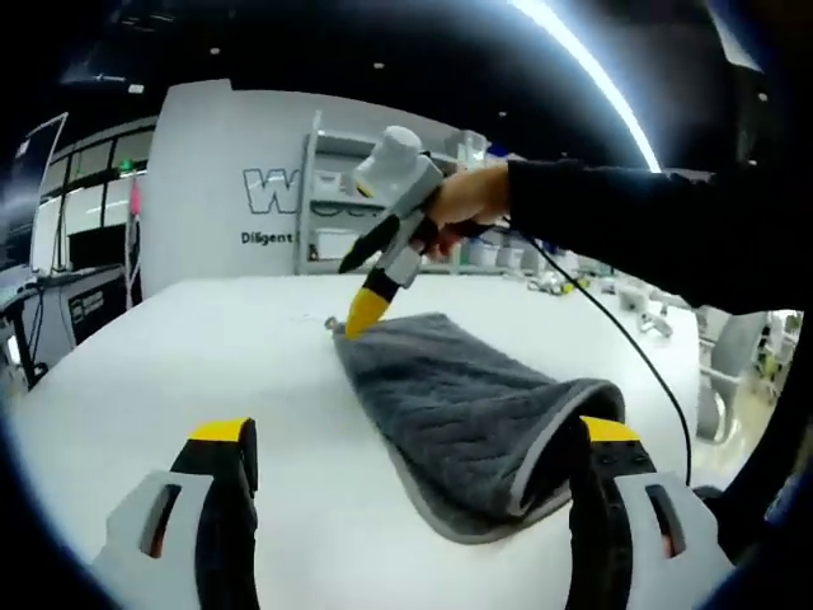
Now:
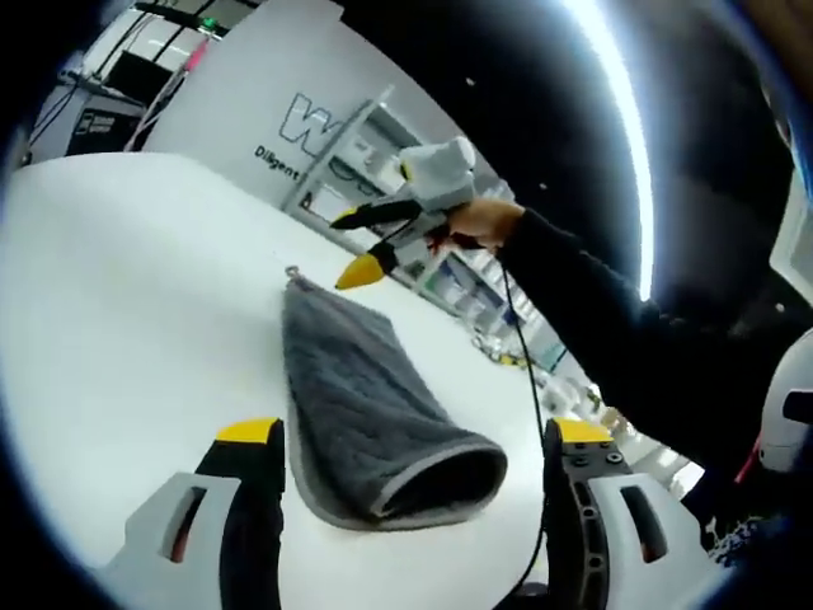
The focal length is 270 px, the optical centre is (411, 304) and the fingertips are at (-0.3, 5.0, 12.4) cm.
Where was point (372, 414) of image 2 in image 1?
[468, 417]
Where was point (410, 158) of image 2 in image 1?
[359, 174]
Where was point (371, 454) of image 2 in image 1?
[485, 458]
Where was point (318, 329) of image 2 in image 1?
[380, 362]
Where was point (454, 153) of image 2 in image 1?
[392, 147]
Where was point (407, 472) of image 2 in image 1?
[528, 458]
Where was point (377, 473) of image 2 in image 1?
[498, 475]
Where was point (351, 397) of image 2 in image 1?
[440, 411]
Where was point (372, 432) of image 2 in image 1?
[476, 435]
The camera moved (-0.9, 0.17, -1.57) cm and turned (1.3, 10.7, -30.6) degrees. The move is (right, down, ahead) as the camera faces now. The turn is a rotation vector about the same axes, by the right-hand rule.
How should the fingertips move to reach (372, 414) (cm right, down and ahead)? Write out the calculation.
Same point in image 1: (468, 417)
Lens distortion: too large to triangulate
Depth by eye: about 19.2 cm
Right of the camera: about -2.9 cm
Down from the camera: about 8.4 cm
From the fingertips = (right, down, depth) - fingertips = (-2.9, 8.4, 19.2) - (-0.3, 5.0, 12.4) = (-2.6, 3.4, 6.8) cm
Is that point where the fingertips would close? no
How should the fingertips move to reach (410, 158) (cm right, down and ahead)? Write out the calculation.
Same point in image 1: (359, 174)
Lens distortion: too large to triangulate
Depth by eye: about 25.2 cm
Right of the camera: about -0.1 cm
Down from the camera: about -15.2 cm
From the fingertips = (right, down, depth) - fingertips = (-0.1, -15.2, 25.2) - (-0.3, 5.0, 12.4) = (0.2, -20.2, 12.8) cm
Is that point where the fingertips would close? no
